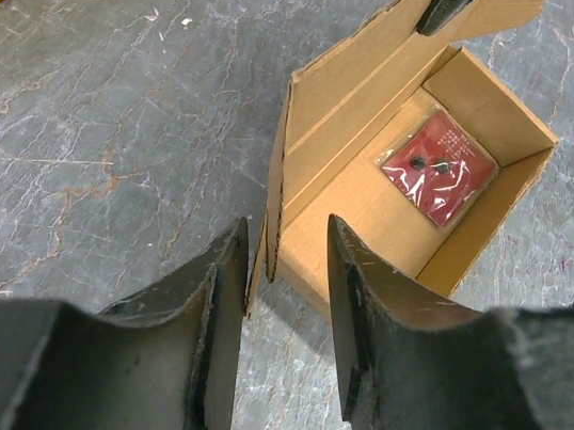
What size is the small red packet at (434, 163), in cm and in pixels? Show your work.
True size ≈ 5.8 cm
Edges: (411, 140), (470, 198)
Apparent size = √((470 − 411)² + (198 − 140)²) = 83 px
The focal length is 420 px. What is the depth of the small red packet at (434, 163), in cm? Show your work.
Depth = focal length × true size / apparent size = 420 × 5.8 / 83 = 29.3 cm
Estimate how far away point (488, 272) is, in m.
0.294
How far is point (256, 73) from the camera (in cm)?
30.9
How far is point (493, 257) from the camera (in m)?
0.299
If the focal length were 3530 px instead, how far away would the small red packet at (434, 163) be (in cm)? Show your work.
Depth = focal length × true size / apparent size = 3530 × 5.8 / 83 = 246.7 cm
